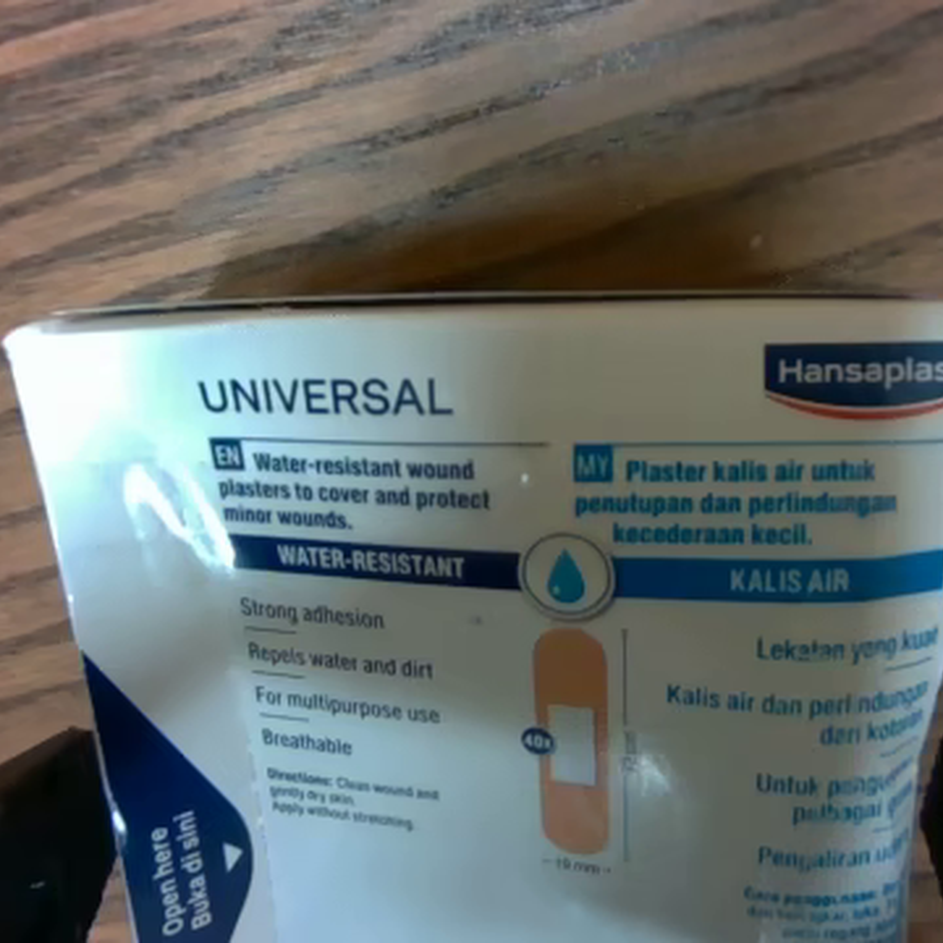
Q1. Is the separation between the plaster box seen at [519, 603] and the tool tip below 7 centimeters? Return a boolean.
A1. true

